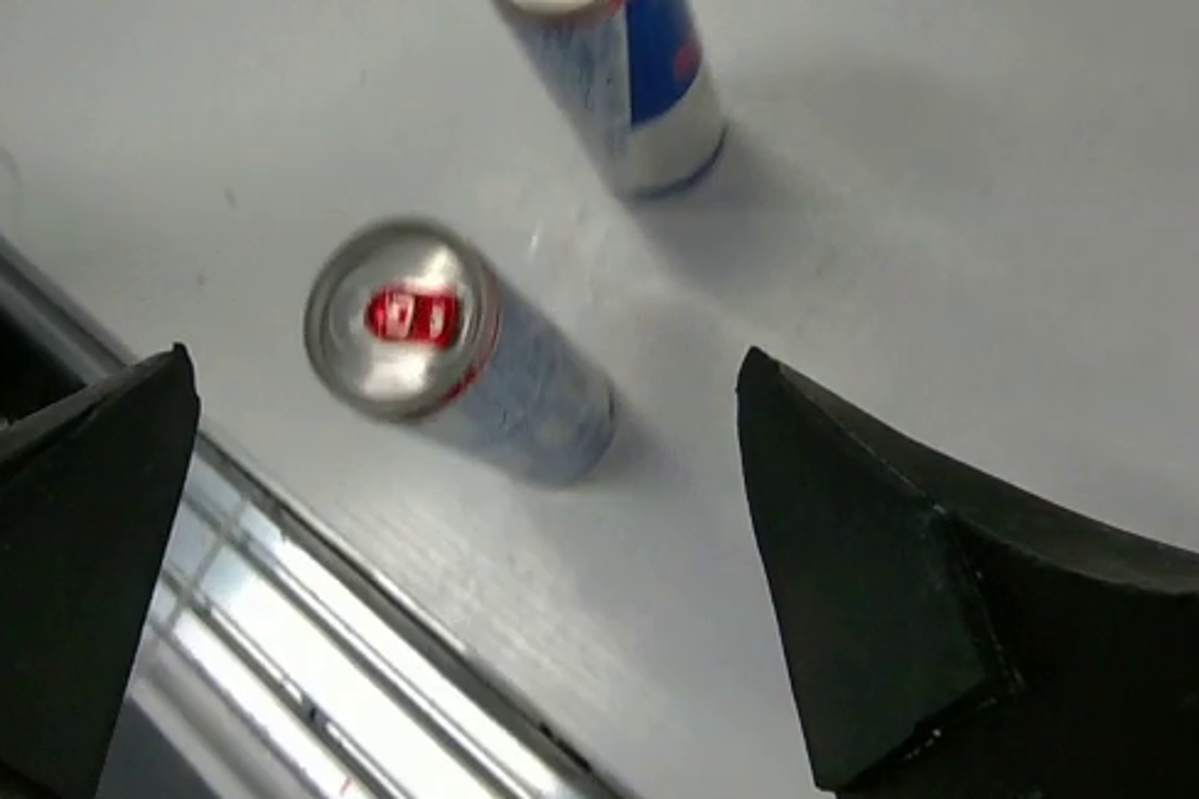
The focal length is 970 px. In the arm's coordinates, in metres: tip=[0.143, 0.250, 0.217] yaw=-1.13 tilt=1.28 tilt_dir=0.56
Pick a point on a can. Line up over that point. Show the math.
Can: pixel (423, 340)
Spot straight below the gripper: (722, 527)
Gap right in the picture: about -0.045 m
Gap up in the picture: about 0.033 m
Picture right, in the arm's axes = (cos(yaw), sin(yaw)) = (cos(-1.13), sin(-1.13)) = (0.427, -0.904)
Picture up, in the arm's axes = (-sin(yaw), cos(yaw)) = (0.904, 0.427)
Move = gap right * picture right + gap up * picture up = -0.045 * (0.427, -0.904) + 0.033 * (0.904, 0.427) = (0.011, 0.055) m
New position = tip + move = (0.143, 0.250) + (0.011, 0.055) = (0.154, 0.305) m
Length of the move = sqrt(0.011^2 + 0.055^2) = 0.056 m
Lined up already (within 0.02 m)? 0.056 >= 0.02, so no
